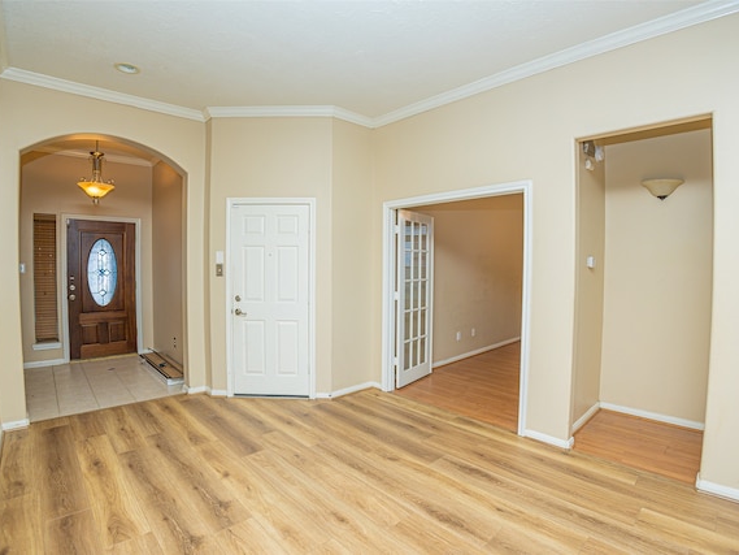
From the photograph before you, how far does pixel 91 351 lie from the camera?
233 inches

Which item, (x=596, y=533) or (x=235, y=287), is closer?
(x=596, y=533)

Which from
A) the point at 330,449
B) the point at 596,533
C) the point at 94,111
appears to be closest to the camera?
the point at 596,533

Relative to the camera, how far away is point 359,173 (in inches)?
178

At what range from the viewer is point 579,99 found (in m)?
3.03

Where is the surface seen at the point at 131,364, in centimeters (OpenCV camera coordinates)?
(-337, 124, 565)

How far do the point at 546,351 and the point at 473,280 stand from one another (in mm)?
3017

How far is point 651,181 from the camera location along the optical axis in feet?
11.9

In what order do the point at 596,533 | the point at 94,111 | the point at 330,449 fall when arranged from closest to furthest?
the point at 596,533 < the point at 330,449 < the point at 94,111

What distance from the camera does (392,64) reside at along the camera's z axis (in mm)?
3256

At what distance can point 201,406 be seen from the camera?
159 inches

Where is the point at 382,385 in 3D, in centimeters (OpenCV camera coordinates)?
(15, 124, 460)

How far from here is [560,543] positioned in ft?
6.99

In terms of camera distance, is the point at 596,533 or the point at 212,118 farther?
the point at 212,118

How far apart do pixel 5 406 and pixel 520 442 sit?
4363mm

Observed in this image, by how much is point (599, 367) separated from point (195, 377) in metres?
4.31

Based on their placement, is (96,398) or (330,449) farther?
(96,398)

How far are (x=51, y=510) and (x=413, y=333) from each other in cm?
361

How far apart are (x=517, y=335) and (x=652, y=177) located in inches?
161

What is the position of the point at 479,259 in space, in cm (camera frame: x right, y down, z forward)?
(175, -29, 637)

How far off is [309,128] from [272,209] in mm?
948

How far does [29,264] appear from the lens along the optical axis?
533 centimetres

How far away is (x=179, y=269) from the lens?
5.40 m
